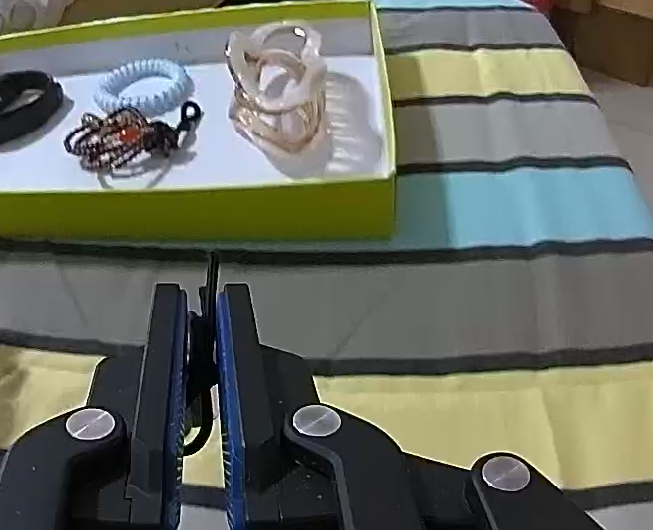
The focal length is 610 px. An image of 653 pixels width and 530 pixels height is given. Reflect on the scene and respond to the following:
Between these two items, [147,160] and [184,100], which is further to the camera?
[184,100]

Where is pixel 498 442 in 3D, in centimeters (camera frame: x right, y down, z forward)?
(5.8, 6.0, 19.1)

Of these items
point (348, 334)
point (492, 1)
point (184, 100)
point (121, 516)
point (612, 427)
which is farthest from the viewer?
point (492, 1)

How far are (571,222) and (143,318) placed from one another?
0.181 m

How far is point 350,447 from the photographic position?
3.00 inches

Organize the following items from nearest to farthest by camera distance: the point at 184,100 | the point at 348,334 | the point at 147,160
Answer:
the point at 348,334 → the point at 147,160 → the point at 184,100

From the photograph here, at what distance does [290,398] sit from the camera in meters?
0.088

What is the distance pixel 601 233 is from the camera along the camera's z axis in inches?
9.57

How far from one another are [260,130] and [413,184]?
0.243 feet

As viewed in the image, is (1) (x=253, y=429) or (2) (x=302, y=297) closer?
(1) (x=253, y=429)

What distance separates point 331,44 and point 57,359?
232 mm

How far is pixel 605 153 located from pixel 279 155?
0.524ft

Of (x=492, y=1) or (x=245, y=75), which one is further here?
(x=492, y=1)

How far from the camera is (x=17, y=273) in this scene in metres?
0.248

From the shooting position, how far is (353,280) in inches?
9.45

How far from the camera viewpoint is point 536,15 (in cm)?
36.5

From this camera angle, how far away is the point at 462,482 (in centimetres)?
7.7

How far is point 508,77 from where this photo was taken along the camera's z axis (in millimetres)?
319

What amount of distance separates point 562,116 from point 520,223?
8.2 centimetres

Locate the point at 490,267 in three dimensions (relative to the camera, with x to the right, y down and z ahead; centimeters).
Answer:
(6.6, 0.3, 23.8)

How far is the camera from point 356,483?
2.76 inches

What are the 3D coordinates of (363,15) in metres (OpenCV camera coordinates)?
(0.025, -0.140, 0.327)

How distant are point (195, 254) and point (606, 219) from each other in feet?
0.588
